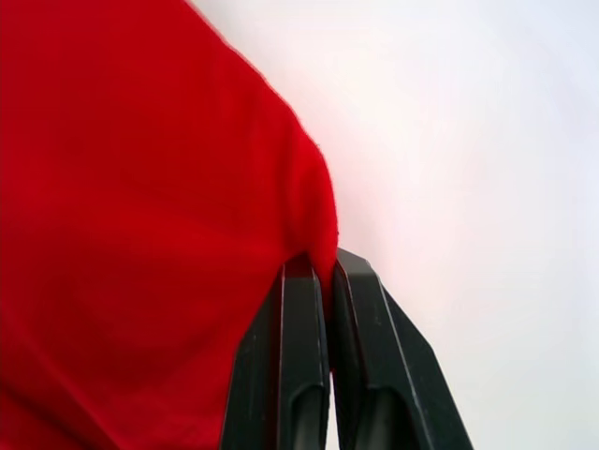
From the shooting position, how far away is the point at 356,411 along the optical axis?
0.060 meters

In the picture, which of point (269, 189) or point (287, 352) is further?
point (269, 189)

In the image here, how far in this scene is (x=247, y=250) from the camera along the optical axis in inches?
3.93

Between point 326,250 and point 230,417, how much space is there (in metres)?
0.039

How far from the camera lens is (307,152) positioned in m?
0.102

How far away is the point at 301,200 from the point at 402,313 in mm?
41

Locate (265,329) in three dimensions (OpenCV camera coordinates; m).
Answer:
(-0.006, 0.019, 0.065)

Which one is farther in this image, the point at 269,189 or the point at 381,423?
the point at 269,189

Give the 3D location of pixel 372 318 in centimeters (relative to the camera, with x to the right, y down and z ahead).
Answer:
(1.3, 1.7, 6.4)

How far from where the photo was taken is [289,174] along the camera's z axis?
0.323 ft

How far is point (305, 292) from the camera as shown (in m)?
0.069

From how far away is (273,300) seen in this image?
6.9 cm

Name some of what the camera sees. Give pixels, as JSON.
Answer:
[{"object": "t-shirt", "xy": [140, 216]}]

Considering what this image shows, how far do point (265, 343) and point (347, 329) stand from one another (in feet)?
0.048

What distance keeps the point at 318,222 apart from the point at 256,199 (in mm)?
23

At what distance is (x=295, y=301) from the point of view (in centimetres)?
6.7

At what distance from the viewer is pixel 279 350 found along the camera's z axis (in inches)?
2.37
